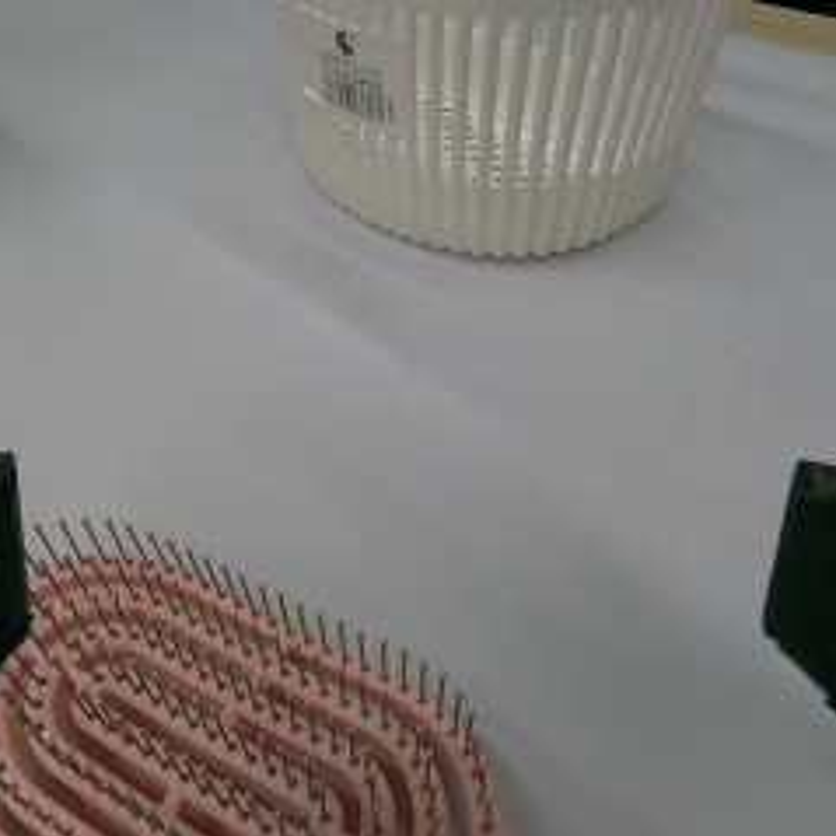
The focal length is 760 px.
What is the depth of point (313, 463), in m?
0.214
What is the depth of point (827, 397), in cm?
21.2
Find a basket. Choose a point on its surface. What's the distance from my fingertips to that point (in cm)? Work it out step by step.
Where the fingertips would meet: at (377, 463), depth ≈ 11.2 cm
Basket: at (515, 113), depth ≈ 22.0 cm
Forward = object depth - fingertip depth = 22.0 - 11.2 = 10.8 cm
Right of the fingertips ≈ 4.9 cm
Down from the fingertips ≈ -9.5 cm
Straight-line distance = sqrt(forward^2 + right^2 + down^2) = sqrt(10.8^2 + 4.9^2 + (-9.5)^2) = 15.2 cm
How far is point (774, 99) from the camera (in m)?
0.321
